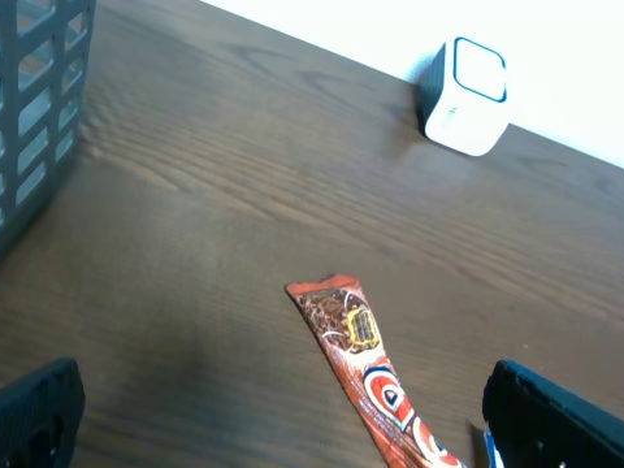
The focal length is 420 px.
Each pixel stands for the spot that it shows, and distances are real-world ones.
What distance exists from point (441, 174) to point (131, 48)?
341mm

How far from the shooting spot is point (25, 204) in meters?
0.20

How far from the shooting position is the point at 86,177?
0.28m

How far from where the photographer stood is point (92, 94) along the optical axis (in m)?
0.33

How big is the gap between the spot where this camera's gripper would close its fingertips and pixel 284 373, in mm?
158

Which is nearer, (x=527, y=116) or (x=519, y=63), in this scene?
(x=519, y=63)

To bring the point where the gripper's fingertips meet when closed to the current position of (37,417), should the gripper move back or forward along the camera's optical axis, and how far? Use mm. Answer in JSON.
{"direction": "back", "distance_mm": 17}

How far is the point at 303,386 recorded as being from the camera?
0.803ft

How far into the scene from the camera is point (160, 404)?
20.6cm

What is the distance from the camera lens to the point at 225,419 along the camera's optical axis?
215 millimetres

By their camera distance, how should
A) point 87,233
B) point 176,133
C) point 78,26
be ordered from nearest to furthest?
point 78,26 < point 87,233 < point 176,133

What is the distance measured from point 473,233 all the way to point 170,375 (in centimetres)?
31.4

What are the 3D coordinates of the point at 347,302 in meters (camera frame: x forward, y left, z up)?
(0.271, -0.022, -0.043)

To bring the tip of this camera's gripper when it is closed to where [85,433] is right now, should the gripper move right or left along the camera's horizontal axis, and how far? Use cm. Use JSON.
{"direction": "left", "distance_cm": 9.6}

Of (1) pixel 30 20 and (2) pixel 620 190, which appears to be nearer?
(1) pixel 30 20

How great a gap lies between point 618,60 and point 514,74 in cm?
12.8

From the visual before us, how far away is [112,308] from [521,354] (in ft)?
0.98

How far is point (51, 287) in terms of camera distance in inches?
8.65

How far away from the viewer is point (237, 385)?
0.752ft

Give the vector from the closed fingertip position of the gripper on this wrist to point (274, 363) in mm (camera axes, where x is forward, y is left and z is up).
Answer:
(151, 14, -42)

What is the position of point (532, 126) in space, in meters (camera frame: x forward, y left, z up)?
(0.659, -0.330, 0.162)

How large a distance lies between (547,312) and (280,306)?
0.827 feet

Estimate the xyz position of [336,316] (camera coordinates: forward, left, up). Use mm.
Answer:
(263, -14, -51)

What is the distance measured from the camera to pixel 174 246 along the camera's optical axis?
270 millimetres

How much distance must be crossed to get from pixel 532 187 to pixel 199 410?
47.7 centimetres

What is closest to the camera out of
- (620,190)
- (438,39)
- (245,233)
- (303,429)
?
(303,429)

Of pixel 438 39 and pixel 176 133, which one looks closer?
pixel 176 133
